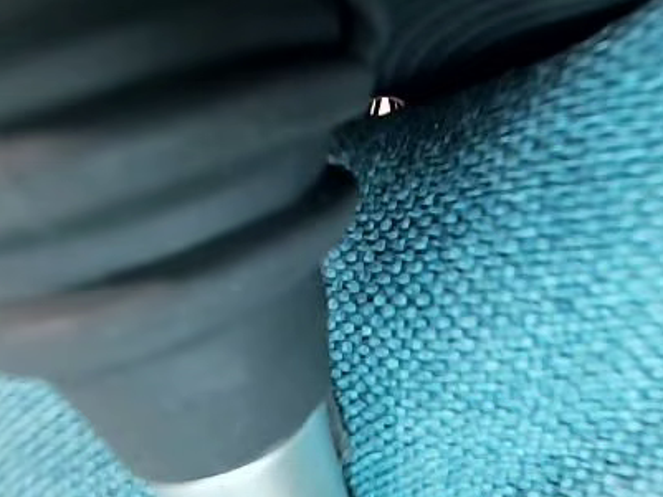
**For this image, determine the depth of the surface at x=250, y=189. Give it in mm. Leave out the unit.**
59

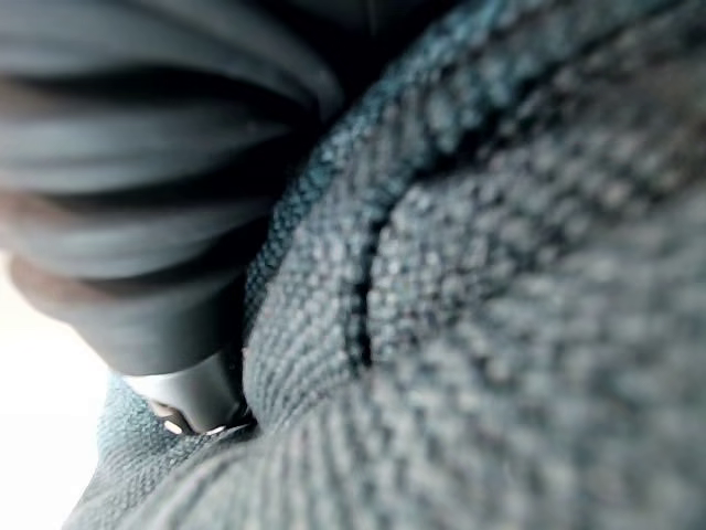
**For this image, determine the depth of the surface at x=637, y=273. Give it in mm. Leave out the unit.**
37

